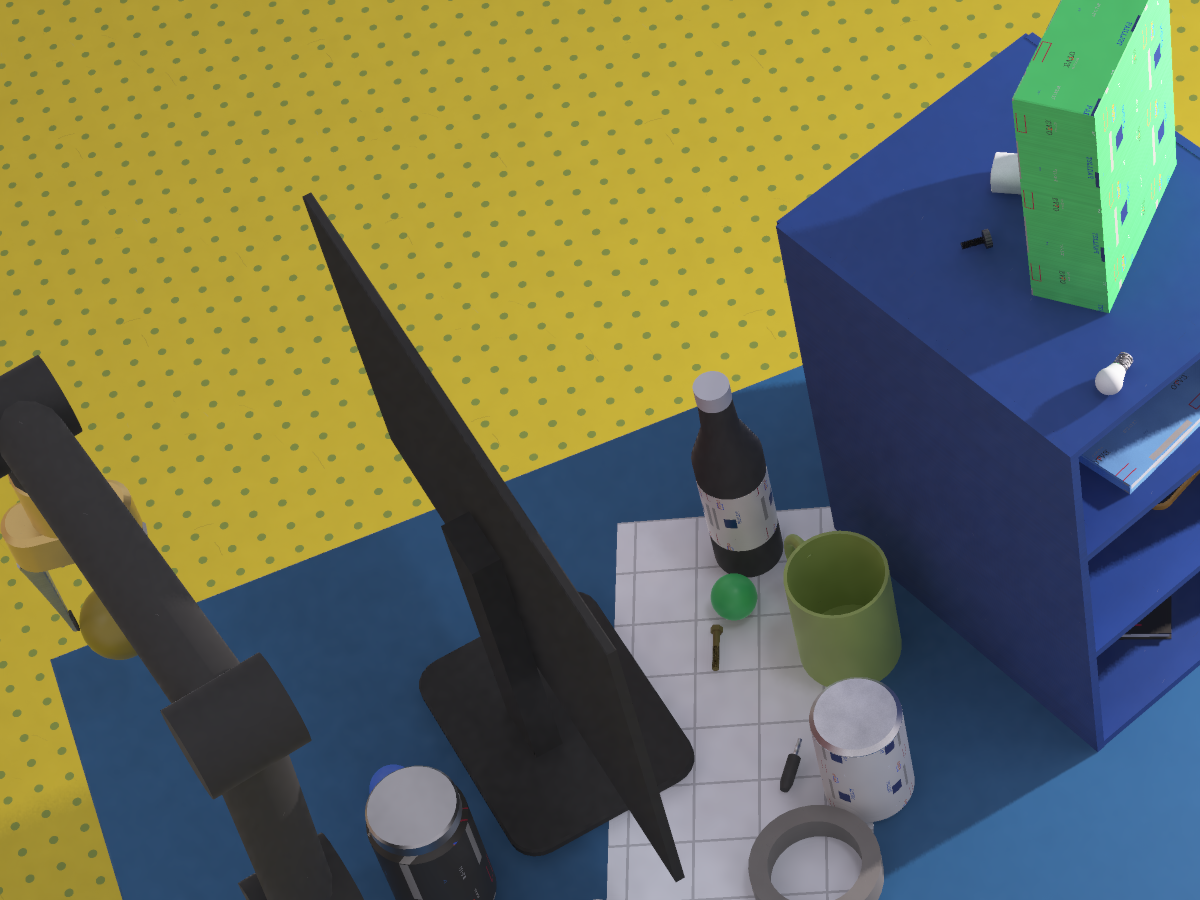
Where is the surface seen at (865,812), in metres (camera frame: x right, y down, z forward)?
(0.213, 0.291, 2.619)

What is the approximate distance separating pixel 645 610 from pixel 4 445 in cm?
62.0

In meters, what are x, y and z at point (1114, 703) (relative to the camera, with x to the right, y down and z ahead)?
(0.418, 0.206, 2.656)

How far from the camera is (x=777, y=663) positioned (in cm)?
274.4

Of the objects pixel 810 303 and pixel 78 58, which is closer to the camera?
pixel 810 303

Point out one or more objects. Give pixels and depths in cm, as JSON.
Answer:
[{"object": "box", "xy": [1094, 144], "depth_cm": 225.1}, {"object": "bulb", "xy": [1113, 374], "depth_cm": 233.8}]

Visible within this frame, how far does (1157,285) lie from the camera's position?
2.404m

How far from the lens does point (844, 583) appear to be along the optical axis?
8.978 feet

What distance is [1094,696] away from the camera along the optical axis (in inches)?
101.42

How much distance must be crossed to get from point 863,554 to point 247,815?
2.213 feet

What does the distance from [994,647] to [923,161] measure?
426mm

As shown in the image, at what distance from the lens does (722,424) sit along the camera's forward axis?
265.5 cm

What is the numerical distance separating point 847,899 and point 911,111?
1922 millimetres

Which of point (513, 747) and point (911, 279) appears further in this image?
point (513, 747)

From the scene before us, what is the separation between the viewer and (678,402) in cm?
407.9

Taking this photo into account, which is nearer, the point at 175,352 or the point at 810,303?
the point at 810,303

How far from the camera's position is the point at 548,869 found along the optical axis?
266.2 centimetres

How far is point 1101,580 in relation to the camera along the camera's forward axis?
2572mm
